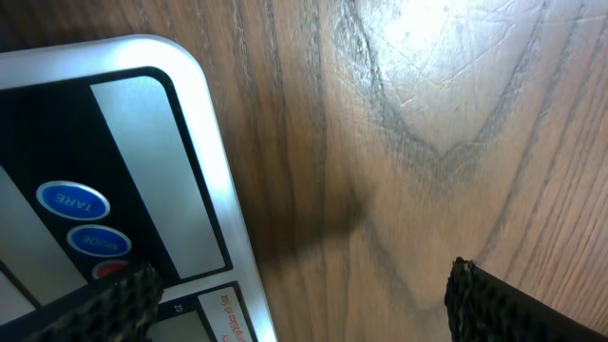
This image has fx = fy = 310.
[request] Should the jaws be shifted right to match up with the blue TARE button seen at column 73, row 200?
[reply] No
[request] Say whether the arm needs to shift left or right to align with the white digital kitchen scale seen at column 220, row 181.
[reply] Hmm, left.
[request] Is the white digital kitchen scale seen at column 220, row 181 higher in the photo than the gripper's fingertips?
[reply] Yes.
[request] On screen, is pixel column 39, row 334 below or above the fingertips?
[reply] Pixel column 39, row 334 appears below the fingertips in the picture.
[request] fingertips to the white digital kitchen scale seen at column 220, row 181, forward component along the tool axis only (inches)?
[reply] 0.3 in in the pointing direction.
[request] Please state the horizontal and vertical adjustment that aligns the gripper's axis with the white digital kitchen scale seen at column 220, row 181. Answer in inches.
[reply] The gripper should go 0.9 in to the left and 1.2 in up.
